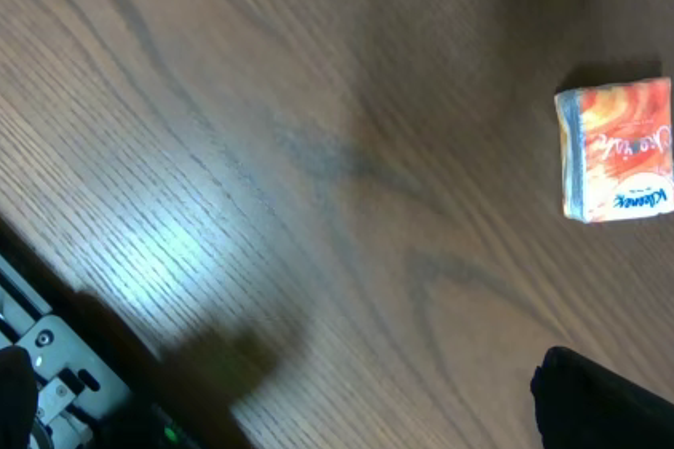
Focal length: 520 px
> Quick one: fingertip distance to the orange tissue pack in mm?
261 millimetres.
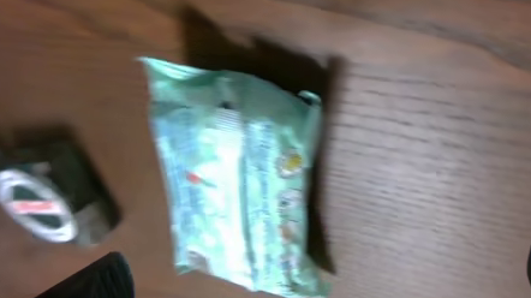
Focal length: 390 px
> Quick one: fingertip distance to the teal packet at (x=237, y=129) in mm?
61 millimetres.
